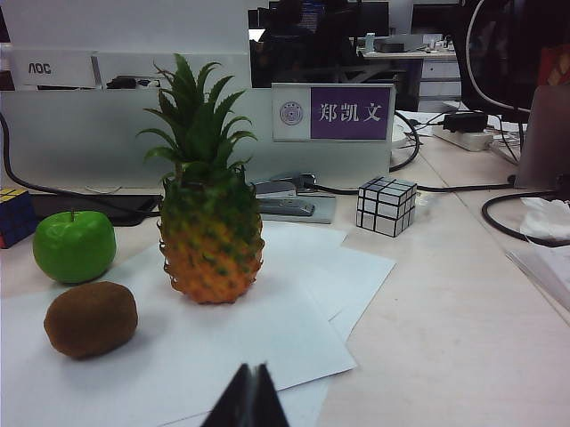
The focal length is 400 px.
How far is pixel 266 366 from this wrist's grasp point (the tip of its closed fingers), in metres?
0.243

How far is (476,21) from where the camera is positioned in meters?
0.735

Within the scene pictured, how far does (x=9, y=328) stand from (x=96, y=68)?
22.96 inches

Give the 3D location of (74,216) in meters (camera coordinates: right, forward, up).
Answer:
(-0.230, 0.435, -0.005)

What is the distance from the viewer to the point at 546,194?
24.79 inches

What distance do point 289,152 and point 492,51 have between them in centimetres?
43.9

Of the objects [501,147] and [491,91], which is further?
[501,147]

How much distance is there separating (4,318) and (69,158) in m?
0.378

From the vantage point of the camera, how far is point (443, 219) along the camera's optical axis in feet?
1.845

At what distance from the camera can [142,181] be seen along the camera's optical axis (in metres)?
0.704

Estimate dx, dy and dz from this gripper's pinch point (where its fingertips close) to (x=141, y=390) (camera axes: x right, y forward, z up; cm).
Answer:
(-10.2, 20.8, -9.7)

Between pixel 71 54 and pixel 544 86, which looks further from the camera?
pixel 71 54

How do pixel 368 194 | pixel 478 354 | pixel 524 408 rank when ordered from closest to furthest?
pixel 524 408, pixel 478 354, pixel 368 194

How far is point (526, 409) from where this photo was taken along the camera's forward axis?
0.927 feet

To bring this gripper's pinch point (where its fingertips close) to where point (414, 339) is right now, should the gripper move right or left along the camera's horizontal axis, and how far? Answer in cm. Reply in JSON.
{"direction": "right", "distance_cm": 11.5}

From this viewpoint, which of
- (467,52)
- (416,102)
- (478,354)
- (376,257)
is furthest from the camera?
(416,102)

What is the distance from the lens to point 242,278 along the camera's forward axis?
38.7 centimetres

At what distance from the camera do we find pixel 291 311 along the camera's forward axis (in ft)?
1.261

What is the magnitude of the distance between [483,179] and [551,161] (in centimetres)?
10.3

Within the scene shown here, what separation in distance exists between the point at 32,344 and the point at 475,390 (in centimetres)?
36.3

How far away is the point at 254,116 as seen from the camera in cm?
63.5

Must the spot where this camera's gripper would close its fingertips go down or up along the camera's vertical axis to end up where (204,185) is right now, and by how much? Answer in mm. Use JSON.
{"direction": "up", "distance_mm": 60}

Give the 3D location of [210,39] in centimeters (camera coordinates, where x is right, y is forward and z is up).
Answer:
(-14.1, 72.3, 30.7)

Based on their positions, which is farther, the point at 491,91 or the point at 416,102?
the point at 416,102

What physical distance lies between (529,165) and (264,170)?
42.1 cm

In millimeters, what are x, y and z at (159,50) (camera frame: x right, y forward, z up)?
(-239, 748, 298)

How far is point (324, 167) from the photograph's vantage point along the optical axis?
26.10 inches
